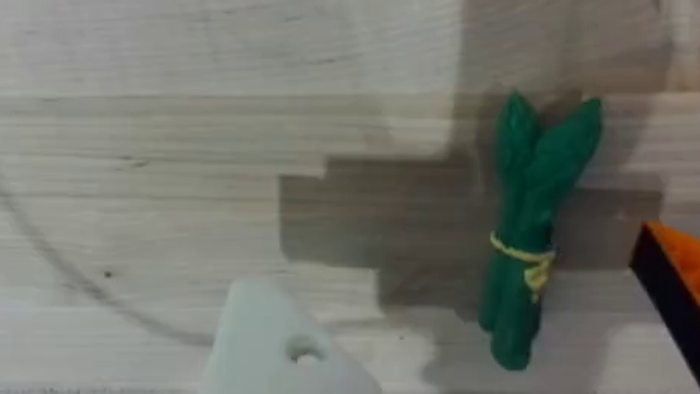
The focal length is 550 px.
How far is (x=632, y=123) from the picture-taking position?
0.627 ft

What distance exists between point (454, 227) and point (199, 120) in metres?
0.104

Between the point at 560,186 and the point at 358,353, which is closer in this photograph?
the point at 560,186

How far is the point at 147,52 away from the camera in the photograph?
7.79 inches

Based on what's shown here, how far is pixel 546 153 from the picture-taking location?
0.179 m

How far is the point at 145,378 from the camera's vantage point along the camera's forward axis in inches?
10.24

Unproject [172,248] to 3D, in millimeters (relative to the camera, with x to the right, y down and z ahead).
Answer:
(-73, 21, 230)

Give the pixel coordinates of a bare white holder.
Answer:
(276, 379)

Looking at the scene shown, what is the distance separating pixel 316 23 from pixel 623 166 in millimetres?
122

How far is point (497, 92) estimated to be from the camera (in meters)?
0.191

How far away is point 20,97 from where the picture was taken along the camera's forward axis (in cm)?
20.9

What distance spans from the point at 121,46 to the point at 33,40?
0.031 m

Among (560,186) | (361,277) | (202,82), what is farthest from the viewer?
(361,277)

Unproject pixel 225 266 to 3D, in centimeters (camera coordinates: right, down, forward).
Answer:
(-5.2, 2.9, 23.1)

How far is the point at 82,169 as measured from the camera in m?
0.219

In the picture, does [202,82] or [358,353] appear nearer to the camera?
[202,82]

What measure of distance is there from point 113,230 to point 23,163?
0.041 metres

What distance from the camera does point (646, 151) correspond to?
0.194 m
